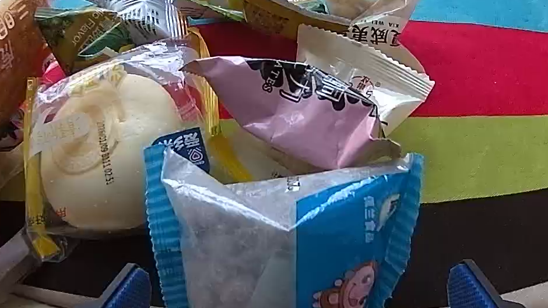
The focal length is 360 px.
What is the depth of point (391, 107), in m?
0.139
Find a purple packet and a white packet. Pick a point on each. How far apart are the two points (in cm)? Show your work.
Purple packet: pixel (303, 110), depth ~ 11.9 cm
White packet: pixel (397, 89), depth ~ 14.4 cm
Offset across the image ~ 4.2 cm
Depth offset = 14.4 - 11.9 = 2.5 cm
Straight-line distance = sqrt(offset across the image**2 + depth offset**2) = sqrt(4.2**2 + 2.5**2) = 4.9 cm
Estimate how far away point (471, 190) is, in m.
0.153
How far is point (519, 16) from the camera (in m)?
0.203
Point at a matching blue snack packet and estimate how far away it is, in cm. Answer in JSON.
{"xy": [290, 268], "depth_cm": 9.4}
